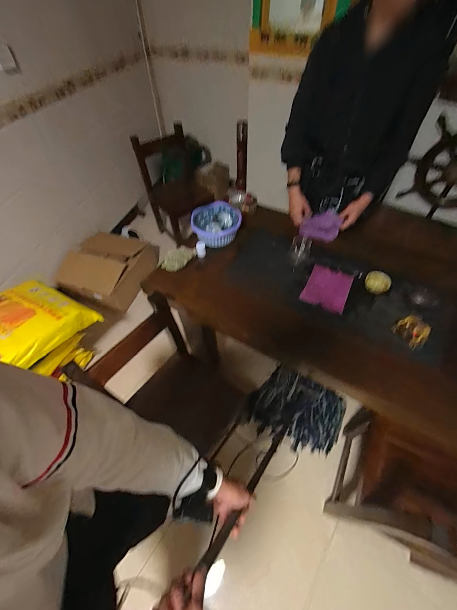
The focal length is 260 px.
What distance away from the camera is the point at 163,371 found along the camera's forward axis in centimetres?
108.6

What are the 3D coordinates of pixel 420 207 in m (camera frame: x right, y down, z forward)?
(1.183, -0.600, 1.571)

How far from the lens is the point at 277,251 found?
1.087 meters

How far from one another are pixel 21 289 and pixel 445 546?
1.790 metres

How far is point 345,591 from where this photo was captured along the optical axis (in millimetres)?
1143

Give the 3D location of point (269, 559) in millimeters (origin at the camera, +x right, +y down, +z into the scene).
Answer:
(179, 1096, 1103)

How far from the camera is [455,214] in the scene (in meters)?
1.498

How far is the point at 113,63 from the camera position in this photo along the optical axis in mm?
1595

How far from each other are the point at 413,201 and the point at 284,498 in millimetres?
1825

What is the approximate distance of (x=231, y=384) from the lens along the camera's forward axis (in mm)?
1065

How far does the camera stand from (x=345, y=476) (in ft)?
3.738

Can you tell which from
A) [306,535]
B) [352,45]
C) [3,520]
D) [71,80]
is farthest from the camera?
[71,80]

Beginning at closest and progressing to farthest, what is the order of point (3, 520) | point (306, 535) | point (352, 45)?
point (3, 520) → point (352, 45) → point (306, 535)

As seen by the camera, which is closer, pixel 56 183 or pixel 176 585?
pixel 176 585

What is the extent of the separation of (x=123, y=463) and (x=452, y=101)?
6.261 feet

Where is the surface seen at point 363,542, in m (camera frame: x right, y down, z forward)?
(0.629, 1.110, 1.192)

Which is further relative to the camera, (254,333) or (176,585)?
(254,333)

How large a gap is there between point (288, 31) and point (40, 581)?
206.8cm

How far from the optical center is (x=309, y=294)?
3.220ft

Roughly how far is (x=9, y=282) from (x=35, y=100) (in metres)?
0.983

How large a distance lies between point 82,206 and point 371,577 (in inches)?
98.91

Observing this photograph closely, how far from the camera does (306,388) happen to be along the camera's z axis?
1338mm

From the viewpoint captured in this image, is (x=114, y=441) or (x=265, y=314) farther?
(x=265, y=314)
